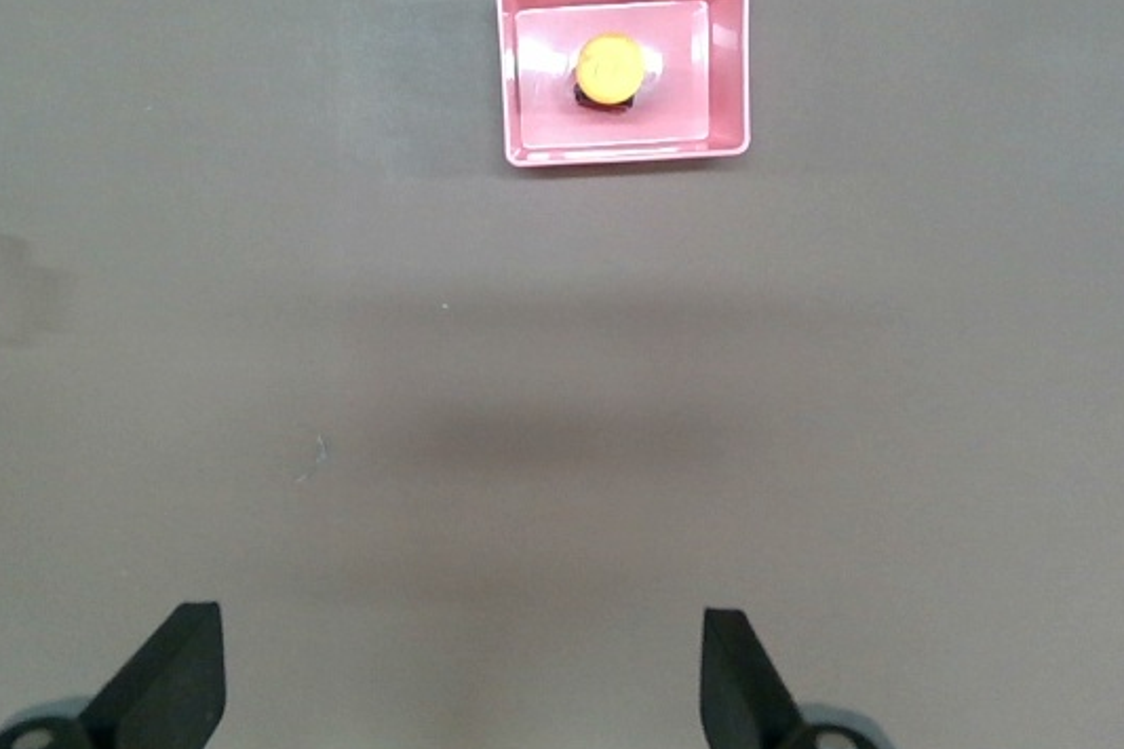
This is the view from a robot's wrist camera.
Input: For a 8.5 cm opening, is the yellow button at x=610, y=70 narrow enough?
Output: Yep.
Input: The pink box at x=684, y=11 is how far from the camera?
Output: Approx. 52.7 cm.
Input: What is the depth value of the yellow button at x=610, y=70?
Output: Approx. 45.8 cm.
